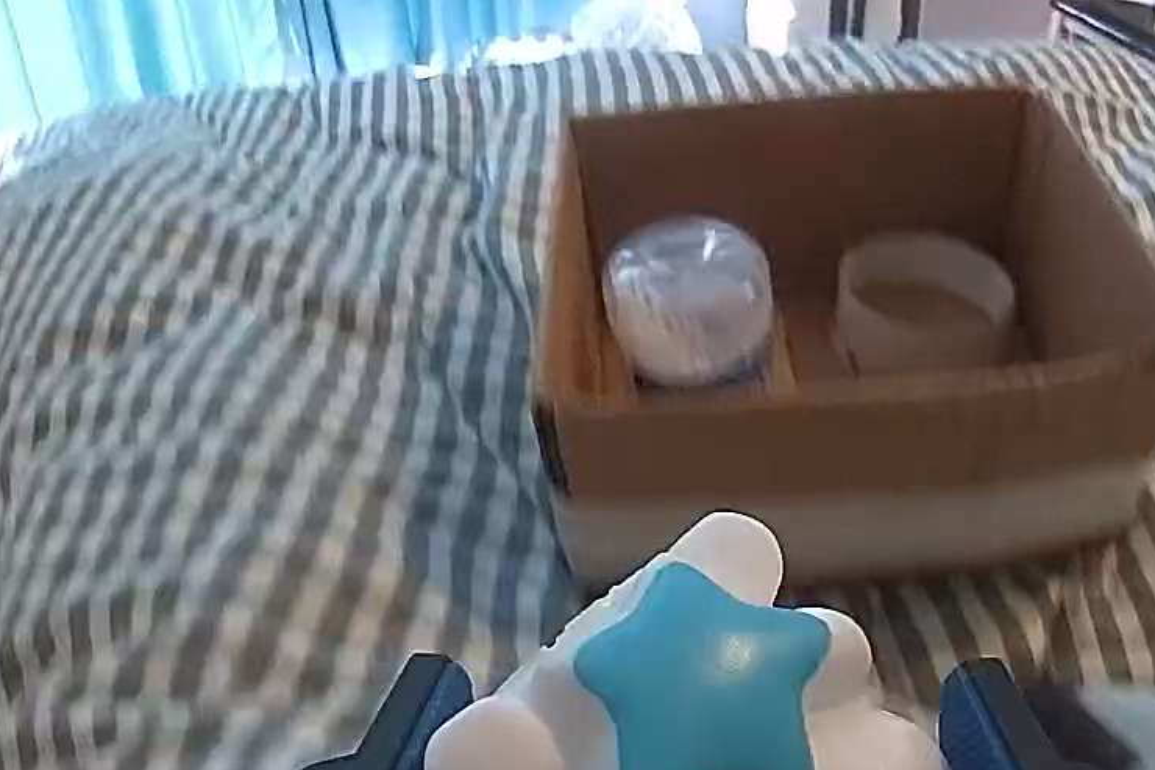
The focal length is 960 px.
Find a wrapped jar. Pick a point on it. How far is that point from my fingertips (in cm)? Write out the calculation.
Where the fingertips would meet: at (701, 684), depth ~ 13.1 cm
Wrapped jar: at (690, 300), depth ~ 34.8 cm
Forward = object depth - fingertip depth = 34.8 - 13.1 = 21.7 cm
Right of the fingertips ~ -0.4 cm
Down from the fingertips ~ -8.3 cm
Total distance = sqrt(forward**2 + right**2 + down**2) = sqrt(21.7**2 + (-0.4)**2 + (-8.3)**2) = 23.2 cm
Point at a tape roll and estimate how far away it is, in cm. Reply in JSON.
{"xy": [924, 300], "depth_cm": 46.4}
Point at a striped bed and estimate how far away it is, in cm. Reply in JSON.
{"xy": [39, 378], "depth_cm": 36.1}
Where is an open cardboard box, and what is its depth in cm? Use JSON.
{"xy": [867, 441], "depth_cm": 29.3}
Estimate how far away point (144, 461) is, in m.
0.313
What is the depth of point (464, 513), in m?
0.363
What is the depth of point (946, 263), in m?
0.461
